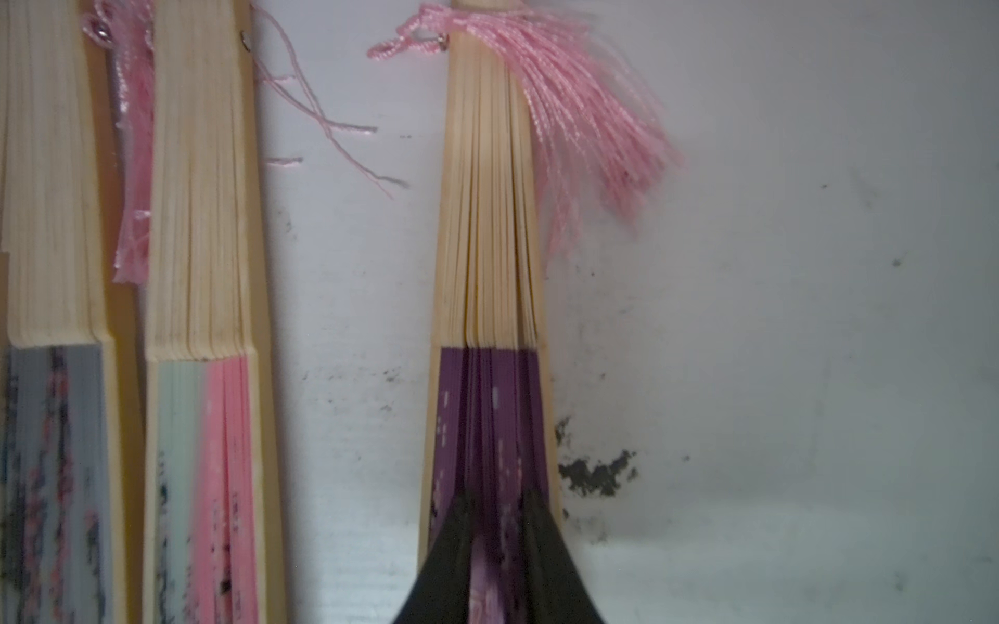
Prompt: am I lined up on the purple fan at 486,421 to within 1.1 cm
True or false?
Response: false

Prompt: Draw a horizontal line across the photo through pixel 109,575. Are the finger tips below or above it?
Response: above

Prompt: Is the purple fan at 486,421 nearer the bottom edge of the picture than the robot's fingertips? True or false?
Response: false

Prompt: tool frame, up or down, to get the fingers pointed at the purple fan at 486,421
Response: up

